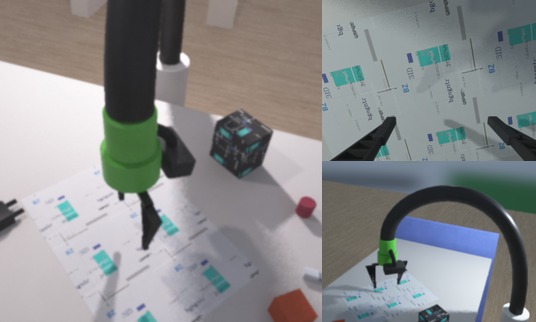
**Determine whether point <386, 107> is located at a distance greater than 76 mm from the camera. Reply YES or NO.**
YES

**Kindly provide the distance between point <489, 68> and point <379, 80>.**
132 mm

**Work out how far point <386, 107> is from point <454, 70>.**
96 mm

**Depth to point <454, 70>, please.**
131 mm

**What's the depth of point <450, 71> in this frame?**
132 mm

**How far is point <489, 68> from where the picture was taken?**
131 mm

**What is the direct line distance between point <458, 29> and point <488, 82>?**
71 mm

**what is distance of point <458, 29> to the camera**
124 mm

